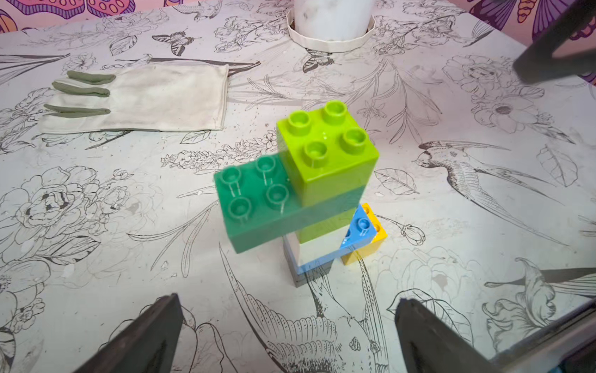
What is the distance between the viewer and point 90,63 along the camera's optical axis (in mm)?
381

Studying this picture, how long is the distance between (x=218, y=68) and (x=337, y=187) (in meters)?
0.338

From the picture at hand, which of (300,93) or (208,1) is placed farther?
(208,1)

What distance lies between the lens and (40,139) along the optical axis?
291mm

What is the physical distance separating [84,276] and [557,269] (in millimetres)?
430

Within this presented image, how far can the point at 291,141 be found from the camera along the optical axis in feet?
0.307

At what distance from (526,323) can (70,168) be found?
47.5 cm

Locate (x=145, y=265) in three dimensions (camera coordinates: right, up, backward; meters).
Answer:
(-0.141, -0.067, -0.217)

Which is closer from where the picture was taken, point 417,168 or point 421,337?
point 421,337

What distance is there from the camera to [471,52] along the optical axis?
1.376ft

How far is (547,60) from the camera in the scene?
12.8 cm

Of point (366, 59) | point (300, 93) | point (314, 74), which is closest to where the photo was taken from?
point (300, 93)

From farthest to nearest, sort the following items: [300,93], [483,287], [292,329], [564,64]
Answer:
[300,93], [483,287], [292,329], [564,64]

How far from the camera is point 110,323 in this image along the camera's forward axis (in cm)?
19.2

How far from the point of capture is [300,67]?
0.384 m

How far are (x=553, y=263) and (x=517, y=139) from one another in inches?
6.07

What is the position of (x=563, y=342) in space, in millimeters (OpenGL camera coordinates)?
(208, -114, -197)

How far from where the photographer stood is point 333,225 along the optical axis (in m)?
0.131

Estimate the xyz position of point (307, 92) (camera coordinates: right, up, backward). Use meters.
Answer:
(0.013, 0.131, -0.350)

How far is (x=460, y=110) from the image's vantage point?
33.8cm

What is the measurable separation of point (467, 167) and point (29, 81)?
64.2 cm

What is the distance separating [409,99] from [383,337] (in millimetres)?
292

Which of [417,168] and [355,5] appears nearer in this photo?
[417,168]
